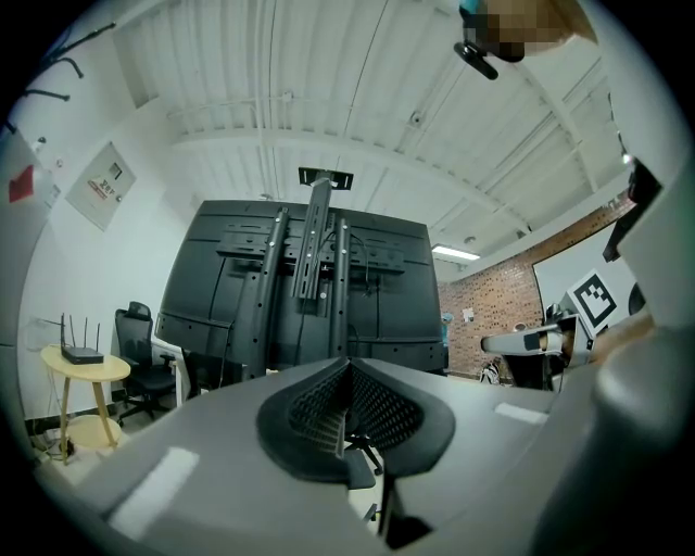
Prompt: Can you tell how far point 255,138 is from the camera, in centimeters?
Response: 117.5 cm

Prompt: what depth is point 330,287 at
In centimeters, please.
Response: 54.7 cm

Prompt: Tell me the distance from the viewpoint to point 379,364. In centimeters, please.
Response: 9.7 cm

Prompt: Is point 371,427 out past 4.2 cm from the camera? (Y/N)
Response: Y

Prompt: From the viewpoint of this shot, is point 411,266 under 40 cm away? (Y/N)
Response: N

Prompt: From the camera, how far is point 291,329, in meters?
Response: 0.479 m

